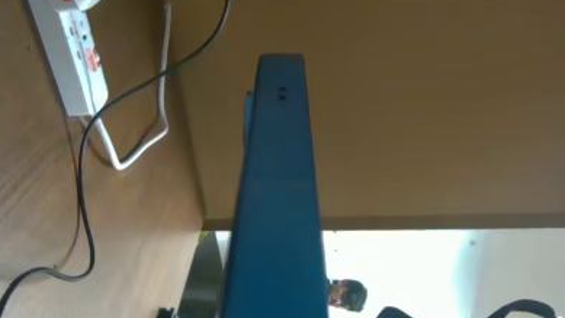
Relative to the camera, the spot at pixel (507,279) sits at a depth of 2.954 m.
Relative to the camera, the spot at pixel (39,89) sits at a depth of 0.436 m.
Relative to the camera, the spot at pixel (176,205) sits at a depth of 0.802 m.
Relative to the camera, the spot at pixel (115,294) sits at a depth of 0.547 m.
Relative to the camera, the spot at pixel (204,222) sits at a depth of 1.021 m.
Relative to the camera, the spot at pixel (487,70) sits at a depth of 0.814 m.
